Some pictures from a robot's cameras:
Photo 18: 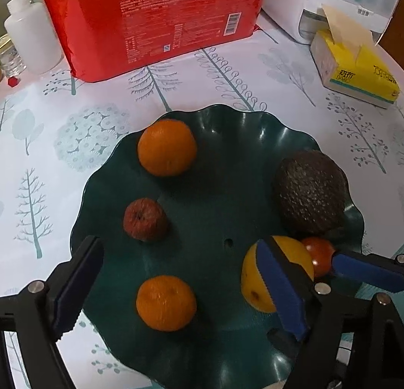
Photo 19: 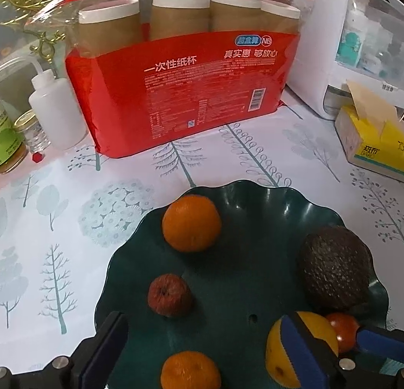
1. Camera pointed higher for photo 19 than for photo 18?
yes
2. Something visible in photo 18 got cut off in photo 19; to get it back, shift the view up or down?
down
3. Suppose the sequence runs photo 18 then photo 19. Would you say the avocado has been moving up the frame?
no
